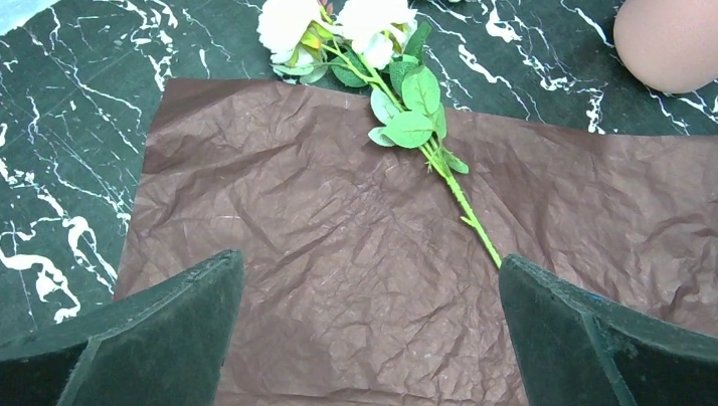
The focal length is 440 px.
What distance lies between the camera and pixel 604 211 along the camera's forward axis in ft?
1.35

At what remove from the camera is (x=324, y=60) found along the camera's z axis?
15.96 inches

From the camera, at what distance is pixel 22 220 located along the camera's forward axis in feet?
1.17

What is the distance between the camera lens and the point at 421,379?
1.190 feet

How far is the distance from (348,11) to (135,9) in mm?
199

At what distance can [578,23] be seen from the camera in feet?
1.53

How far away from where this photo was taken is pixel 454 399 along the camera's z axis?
36.2 centimetres

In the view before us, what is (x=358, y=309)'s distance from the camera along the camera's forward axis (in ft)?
1.22

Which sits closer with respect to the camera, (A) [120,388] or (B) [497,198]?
(A) [120,388]

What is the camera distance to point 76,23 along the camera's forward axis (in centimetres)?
40.0

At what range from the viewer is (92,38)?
15.68 inches

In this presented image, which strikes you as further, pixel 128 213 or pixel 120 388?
pixel 128 213

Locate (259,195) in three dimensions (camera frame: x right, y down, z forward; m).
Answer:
(-0.085, -0.006, 0.382)

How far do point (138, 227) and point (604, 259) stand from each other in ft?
1.37

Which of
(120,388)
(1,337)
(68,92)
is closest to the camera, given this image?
(120,388)

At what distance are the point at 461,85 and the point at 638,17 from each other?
19.0 cm

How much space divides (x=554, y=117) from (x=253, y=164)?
0.987 ft

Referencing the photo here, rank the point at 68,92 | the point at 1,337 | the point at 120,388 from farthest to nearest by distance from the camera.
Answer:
1. the point at 68,92
2. the point at 1,337
3. the point at 120,388

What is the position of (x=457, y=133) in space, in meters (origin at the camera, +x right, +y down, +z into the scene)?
(0.095, -0.067, 0.417)

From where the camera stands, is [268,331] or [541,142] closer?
[268,331]

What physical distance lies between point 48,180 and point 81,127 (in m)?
0.05

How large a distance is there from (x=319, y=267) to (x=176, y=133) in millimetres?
166

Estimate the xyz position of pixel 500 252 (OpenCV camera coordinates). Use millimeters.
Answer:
(130, 46, 394)
